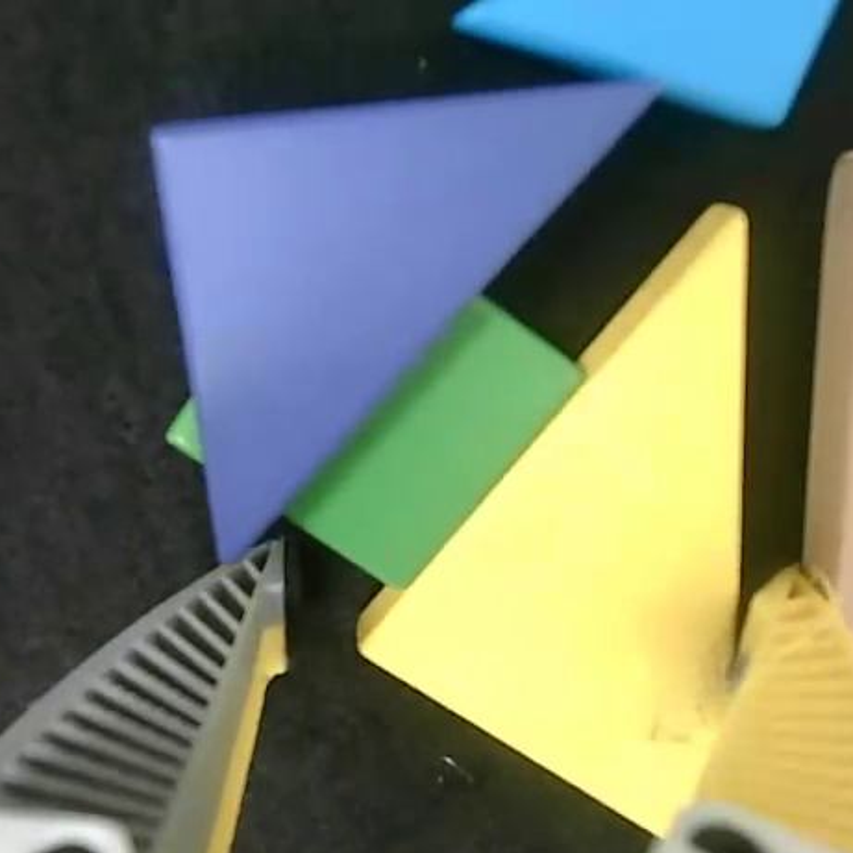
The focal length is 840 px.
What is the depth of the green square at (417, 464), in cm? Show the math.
True size ≈ 3.4 cm
Edge pixels: (340, 555), (531, 333)
Size in the image = √((531 − 340)² + (555 − 333)²) = 293 px
Depth = focal length × true size / size in the image = 840 × 3.4 / 293 = 9.7 cm
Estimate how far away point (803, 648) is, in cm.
9.9
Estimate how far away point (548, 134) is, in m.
0.080
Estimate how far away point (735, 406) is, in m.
0.099
